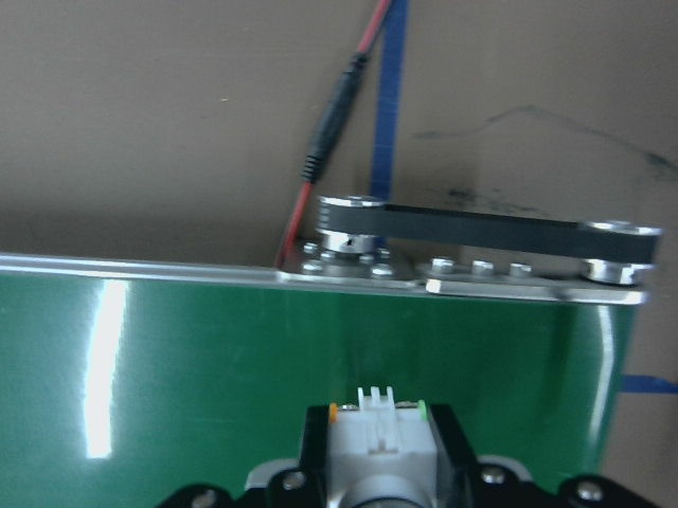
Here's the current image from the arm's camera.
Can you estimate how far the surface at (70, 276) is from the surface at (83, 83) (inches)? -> They're about 5 inches apart.
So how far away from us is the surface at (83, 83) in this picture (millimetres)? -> I'd estimate 252 millimetres.
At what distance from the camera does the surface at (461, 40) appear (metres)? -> Somewhere near 0.26 metres.
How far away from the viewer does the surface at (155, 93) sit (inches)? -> It's roughly 10 inches from the lens.
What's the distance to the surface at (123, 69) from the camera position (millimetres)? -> About 251 millimetres.
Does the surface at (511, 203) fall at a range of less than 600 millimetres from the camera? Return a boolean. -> true
